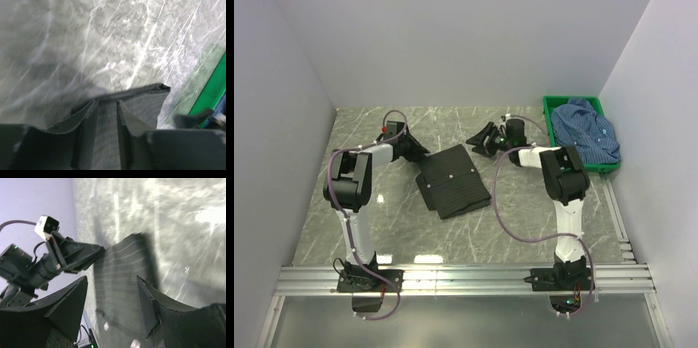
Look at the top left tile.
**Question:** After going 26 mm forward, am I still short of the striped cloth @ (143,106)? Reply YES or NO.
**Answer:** YES

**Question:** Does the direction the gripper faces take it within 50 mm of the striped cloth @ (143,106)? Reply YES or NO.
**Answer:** NO

